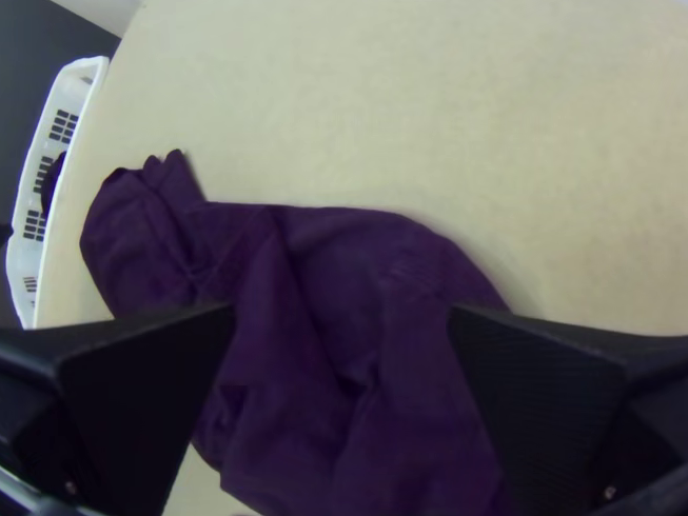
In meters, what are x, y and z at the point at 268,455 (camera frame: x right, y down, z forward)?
(-0.052, 0.139, 0.222)

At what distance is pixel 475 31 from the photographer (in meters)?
0.203

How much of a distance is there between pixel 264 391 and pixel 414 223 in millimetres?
145

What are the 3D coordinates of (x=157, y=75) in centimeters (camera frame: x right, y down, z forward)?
(-23.0, -21.8, 35.8)

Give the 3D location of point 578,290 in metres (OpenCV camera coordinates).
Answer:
(0.131, 0.021, 0.171)

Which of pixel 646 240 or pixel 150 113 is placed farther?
pixel 150 113

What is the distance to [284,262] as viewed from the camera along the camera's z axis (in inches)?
9.13

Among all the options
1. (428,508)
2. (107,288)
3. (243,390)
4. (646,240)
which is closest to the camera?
(646,240)

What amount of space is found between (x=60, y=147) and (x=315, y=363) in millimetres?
911

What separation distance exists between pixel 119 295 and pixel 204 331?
292 mm

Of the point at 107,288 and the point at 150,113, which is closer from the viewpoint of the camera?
the point at 107,288

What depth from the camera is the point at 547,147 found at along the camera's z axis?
18.3 cm

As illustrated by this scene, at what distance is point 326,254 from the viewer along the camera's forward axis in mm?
223

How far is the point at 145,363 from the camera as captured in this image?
64 millimetres

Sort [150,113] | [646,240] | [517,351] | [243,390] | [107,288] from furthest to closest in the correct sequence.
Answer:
[150,113]
[107,288]
[243,390]
[646,240]
[517,351]

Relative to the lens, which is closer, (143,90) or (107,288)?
(107,288)

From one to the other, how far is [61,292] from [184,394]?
0.532m

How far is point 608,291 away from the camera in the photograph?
0.163m

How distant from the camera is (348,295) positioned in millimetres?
217

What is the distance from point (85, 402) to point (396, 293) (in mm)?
168

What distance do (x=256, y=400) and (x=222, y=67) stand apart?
0.974ft

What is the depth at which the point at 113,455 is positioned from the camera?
0.168 ft

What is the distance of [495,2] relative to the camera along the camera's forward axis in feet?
0.643
